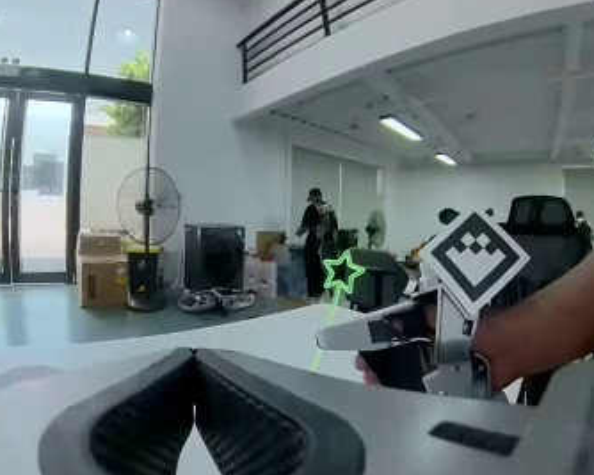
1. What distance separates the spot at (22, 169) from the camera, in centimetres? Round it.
195 centimetres
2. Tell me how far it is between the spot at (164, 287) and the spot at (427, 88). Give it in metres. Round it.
4.24 metres
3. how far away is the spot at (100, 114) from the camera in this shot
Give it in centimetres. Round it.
259 centimetres
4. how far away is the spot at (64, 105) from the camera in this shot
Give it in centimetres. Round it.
222 centimetres
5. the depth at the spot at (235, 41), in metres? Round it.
3.68 metres
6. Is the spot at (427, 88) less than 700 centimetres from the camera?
Yep
